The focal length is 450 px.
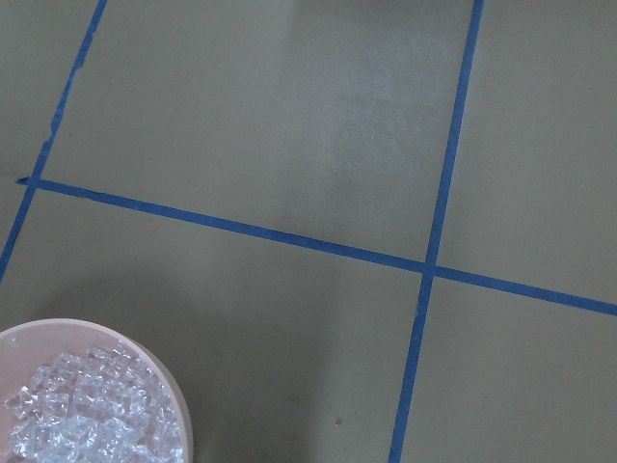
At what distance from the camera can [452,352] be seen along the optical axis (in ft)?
1.309

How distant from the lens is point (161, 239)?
43.3 cm

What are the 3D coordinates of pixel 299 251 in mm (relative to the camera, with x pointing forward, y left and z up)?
(425, 10, -20)

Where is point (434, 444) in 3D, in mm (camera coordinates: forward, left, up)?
(383, -107, -184)

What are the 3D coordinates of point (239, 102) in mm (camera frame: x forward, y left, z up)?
(461, 72, 132)

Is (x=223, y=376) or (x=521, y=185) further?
(x=521, y=185)

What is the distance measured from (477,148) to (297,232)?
7.72 inches

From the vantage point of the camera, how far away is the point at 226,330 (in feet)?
1.351

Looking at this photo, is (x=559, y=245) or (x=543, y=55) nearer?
(x=559, y=245)

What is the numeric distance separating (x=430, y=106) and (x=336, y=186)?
0.127 meters

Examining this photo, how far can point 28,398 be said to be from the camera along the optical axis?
1.221 ft

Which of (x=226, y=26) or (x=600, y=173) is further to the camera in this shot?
(x=226, y=26)

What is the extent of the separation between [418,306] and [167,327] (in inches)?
9.19

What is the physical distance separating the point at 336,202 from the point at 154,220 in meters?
0.179

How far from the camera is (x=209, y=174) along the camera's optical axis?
1.462ft

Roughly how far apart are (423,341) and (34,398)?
0.337m

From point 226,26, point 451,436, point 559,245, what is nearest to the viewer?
point 451,436

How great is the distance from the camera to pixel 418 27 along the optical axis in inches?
18.52

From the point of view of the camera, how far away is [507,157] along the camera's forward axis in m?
0.436

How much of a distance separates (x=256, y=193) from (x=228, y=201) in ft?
0.097

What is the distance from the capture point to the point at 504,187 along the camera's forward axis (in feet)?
1.408

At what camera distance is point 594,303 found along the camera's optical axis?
0.402 meters

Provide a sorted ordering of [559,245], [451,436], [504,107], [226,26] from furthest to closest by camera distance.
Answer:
[226,26], [504,107], [559,245], [451,436]
